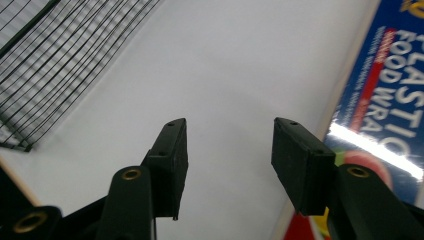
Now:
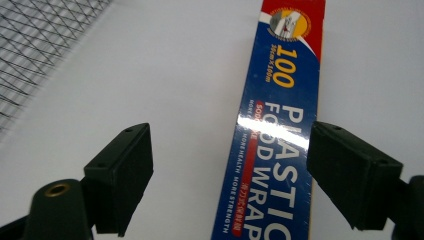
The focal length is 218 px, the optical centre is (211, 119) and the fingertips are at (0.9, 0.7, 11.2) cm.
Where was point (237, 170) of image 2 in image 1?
[359, 86]
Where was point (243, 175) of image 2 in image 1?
[363, 92]
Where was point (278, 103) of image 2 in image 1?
[414, 31]
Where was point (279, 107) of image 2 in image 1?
[414, 36]
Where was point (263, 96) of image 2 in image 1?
[397, 23]
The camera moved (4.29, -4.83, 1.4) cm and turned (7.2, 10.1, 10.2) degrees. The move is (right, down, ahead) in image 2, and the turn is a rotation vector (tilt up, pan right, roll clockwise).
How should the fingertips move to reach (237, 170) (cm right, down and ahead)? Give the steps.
In image 1: (359, 86)
Lens distortion: small
Without the rotation = (359, 86) rotated by (-7.2, -10.1, -10.2) degrees = (302, 96)
Disparity in y = 96 - 170 = -74 px
Pixels from centre = 96 - 119 = -23 px
Depth = (focal length × move down - pixels from centre × move ahead) / disparity = (218 × (-4.83) - (-23) × 1.4) / (-74) = (-1052.94 - (-32.2)) / (-74) = -1020.74 / (-74) = 13.8 cm
Right of the camera = (x - centre x) × depth / focal length = (237 - 211) × 13.8 / 218 = 1.6 cm
Down from the camera = (y - centre y) × depth / focal length = (170 - 119) × 13.8 / 218 = 3.2 cm
From the fingertips = (right, down, depth) - fingertips = (1.6, 3.2, 13.8) - (0.9, 0.7, 11.2) = (0.7, 2.5, 2.6) cm
Between the fingers? no
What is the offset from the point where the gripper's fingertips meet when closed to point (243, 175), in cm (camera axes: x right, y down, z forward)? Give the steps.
In image 1: (363, 92)
Lens distortion: small
Without the rotation = (363, 92) rotated by (-7.2, -10.1, -10.2) degrees = (306, 100)
Disparity in y = 100 - 175 = -75 px
Pixels from centre = 100 - 119 = -19 px
Depth = (focal length × move down - pixels from centre × move ahead) / disparity = (218 × (-4.83) - (-19) × 1.4) / (-75) = (-1052.94 - (-26.6)) / (-75) = -1026.34 / (-75) = 13.7 cm
Right of the camera = (x - centre x) × depth / focal length = (243 - 211) × 13.7 / 218 = 2.0 cm
Down from the camera = (y - centre y) × depth / focal length = (175 - 119) × 13.7 / 218 = 3.5 cm
From the fingertips = (right, down, depth) - fingertips = (2.0, 3.5, 13.7) - (0.9, 0.7, 11.2) = (1.1, 2.8, 2.5) cm
Between the fingers? no
